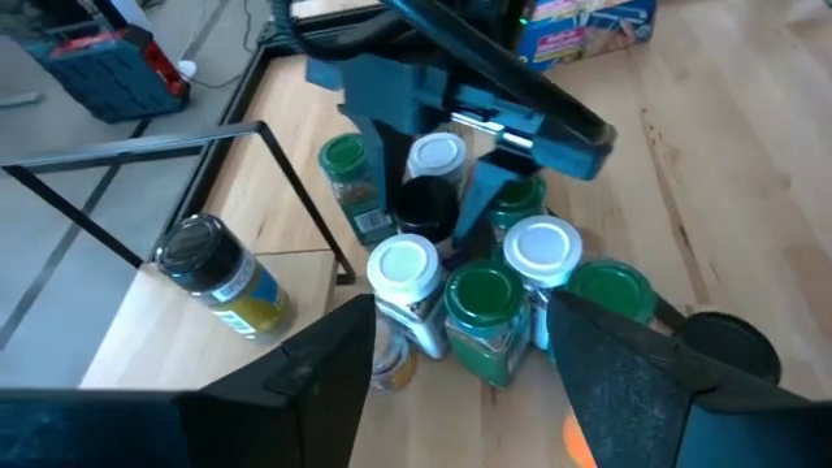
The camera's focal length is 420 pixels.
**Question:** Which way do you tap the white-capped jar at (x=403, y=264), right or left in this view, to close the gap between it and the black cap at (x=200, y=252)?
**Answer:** Left

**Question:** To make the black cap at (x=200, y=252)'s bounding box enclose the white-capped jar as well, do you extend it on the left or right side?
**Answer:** Right

